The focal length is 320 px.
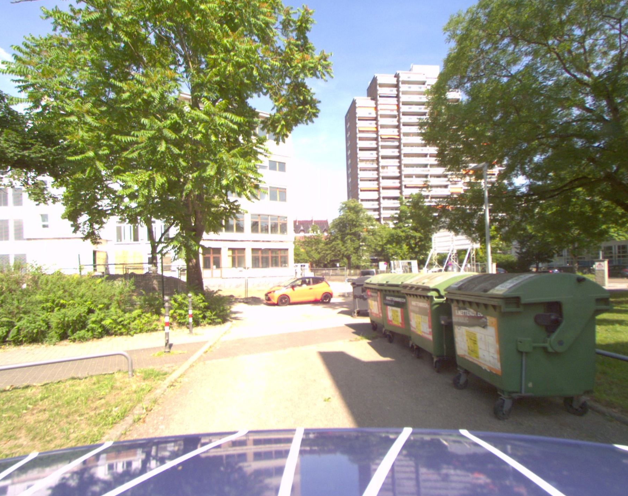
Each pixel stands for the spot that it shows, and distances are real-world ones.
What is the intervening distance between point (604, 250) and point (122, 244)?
68367 millimetres

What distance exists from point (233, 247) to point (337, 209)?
69.0 feet

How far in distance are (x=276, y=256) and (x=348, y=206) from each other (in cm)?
1443

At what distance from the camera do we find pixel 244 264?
39225 millimetres

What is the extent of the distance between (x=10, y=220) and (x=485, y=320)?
51.7 m

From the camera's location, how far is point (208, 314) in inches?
363

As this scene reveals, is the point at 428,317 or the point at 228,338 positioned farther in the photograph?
the point at 228,338

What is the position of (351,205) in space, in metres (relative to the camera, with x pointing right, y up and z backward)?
(5.67, 6.39, -50.38)

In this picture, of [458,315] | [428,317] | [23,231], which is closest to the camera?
[458,315]

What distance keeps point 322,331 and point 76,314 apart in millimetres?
6145

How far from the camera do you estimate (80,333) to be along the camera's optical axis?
745cm

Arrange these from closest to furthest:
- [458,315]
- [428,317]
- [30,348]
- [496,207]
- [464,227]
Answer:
[458,315], [428,317], [30,348], [496,207], [464,227]

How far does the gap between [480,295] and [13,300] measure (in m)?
9.18

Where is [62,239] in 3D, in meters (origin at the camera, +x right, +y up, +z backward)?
(-28.28, 0.96, -34.71)

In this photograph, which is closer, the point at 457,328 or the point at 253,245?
the point at 457,328

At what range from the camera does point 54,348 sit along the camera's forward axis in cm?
679

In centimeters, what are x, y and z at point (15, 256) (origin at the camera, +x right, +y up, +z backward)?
(-3648, -103, -3727)

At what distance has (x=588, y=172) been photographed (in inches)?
552

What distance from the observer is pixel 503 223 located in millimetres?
15484

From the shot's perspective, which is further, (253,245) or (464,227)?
(253,245)

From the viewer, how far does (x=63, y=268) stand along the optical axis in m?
34.4

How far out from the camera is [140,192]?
21.4 ft

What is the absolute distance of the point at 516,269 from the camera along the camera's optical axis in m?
51.1
